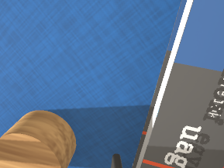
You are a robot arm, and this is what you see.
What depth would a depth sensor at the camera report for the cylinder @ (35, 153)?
about 3.9 in
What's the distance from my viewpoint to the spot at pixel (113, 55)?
about 4.2 in
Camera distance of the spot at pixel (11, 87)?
about 4.7 in
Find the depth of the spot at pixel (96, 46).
about 4.2 in
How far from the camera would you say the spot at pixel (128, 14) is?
about 3.9 in
